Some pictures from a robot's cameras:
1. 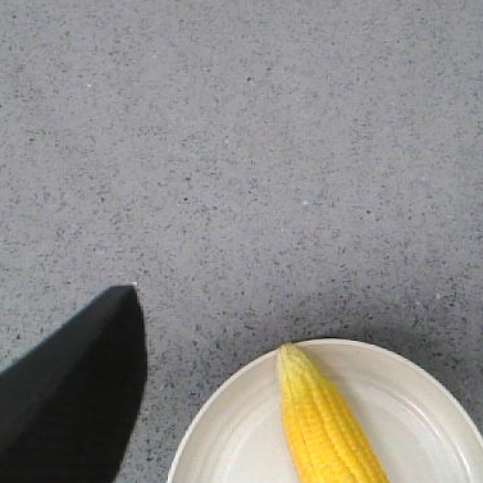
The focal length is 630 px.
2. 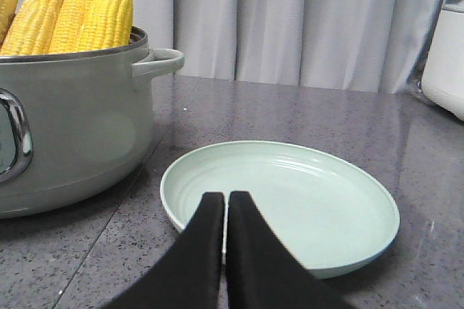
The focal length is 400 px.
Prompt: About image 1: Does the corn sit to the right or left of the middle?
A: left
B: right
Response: B: right

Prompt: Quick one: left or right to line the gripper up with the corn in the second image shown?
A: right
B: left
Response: B: left

